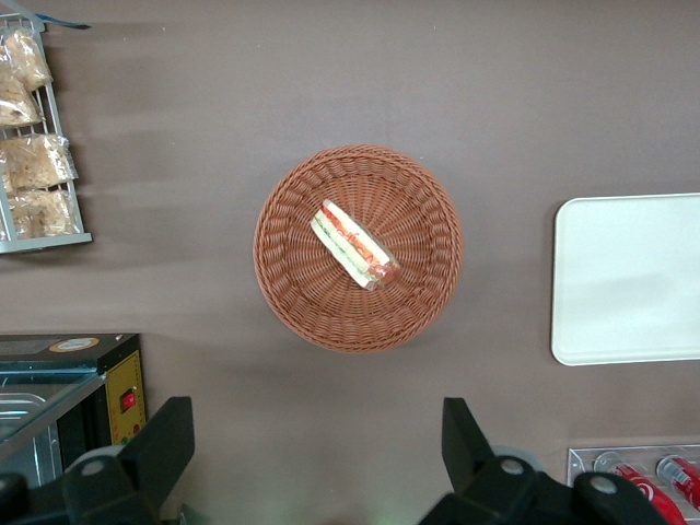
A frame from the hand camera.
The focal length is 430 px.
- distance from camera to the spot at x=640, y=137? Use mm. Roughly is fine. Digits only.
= 605
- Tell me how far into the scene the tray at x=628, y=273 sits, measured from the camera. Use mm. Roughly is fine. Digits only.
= 634
